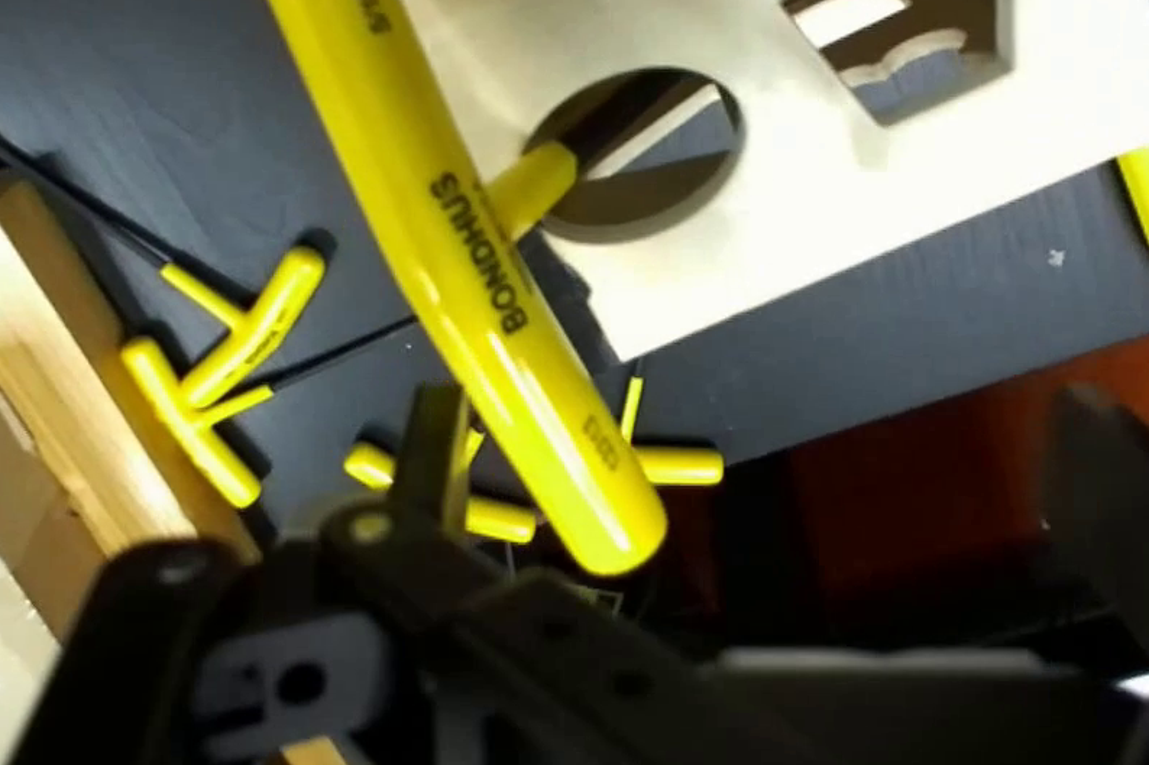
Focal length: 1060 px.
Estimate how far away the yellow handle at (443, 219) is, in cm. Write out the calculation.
Physical span ≈ 1.9 cm
Edges: (382, 250), (488, 197)
Span in the image = sqrt((488 - 382)^2 + (250 - 197)^2) = 119 px
Distance from the camera = focal length * physical span / span in the image = 1060 * 1.9 / 119 = 16.9 cm
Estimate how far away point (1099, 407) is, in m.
0.14
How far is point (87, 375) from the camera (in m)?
0.37
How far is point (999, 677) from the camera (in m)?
0.10
